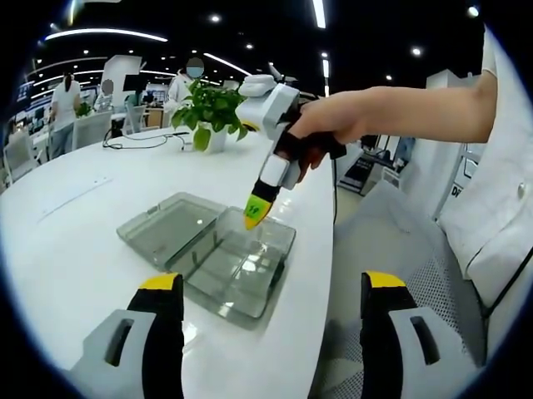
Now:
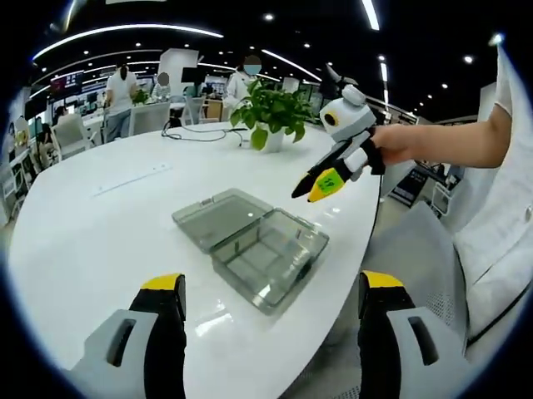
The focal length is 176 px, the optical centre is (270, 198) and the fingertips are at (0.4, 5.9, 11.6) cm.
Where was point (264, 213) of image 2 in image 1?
[217, 214]
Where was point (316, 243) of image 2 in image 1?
[282, 239]
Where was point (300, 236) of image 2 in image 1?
[262, 234]
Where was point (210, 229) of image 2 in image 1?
[162, 242]
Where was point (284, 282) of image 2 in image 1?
[257, 287]
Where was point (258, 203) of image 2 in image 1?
[209, 204]
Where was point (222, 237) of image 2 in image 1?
[177, 248]
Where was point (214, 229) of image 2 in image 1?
[166, 240]
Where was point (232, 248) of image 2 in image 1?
[190, 259]
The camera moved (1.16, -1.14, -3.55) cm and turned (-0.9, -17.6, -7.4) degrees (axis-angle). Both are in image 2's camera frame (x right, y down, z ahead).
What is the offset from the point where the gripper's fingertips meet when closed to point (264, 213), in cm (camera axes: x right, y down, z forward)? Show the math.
Match in image 1: (217, 214)
Lens distortion: small
Corrected for the turn = (217, 214) rotated by (0.9, 17.6, 7.4) degrees = (271, 207)
Parallax in x = 271 - 264 = 7 px, too small to triangulate
Depth by eye ~ 34.6 cm
Right of the camera = (x - centre x) * depth / focal length = (264 - 270) * 34.6 / 176 = -1.2 cm
Down from the camera = (y - centre y) * depth / focal length = (213 - 198) * 34.6 / 176 = 2.9 cm
Offset = (right, down, depth) - fingertips = (-1.2, 2.9, 34.6) - (0.4, 5.9, 11.6) = (-1.6, -3.0, 23.0) cm
Is that point where the fingertips would close? no
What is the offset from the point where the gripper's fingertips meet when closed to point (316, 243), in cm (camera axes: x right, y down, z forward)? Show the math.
Match in image 1: (282, 239)
Lens distortion: too large to triangulate
Depth by eye ~ 29.4 cm
Right of the camera ~ 8.0 cm
Down from the camera ~ 7.9 cm
Offset = (right, down, depth) - fingertips = (8.0, 7.9, 29.4) - (0.4, 5.9, 11.6) = (7.6, 2.0, 17.8) cm
Is that point where the fingertips would close? no
